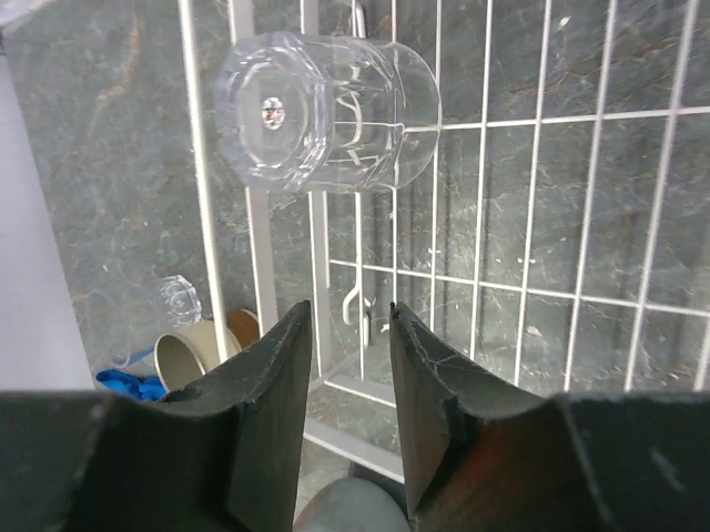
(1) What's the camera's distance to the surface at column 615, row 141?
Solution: 0.225 m
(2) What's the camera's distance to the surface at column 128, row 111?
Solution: 0.471 m
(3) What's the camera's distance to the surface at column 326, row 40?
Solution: 0.184 m
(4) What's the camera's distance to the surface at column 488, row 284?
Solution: 0.285 m
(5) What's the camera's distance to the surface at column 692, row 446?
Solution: 0.032 m
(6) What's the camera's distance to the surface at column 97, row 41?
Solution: 0.472 m
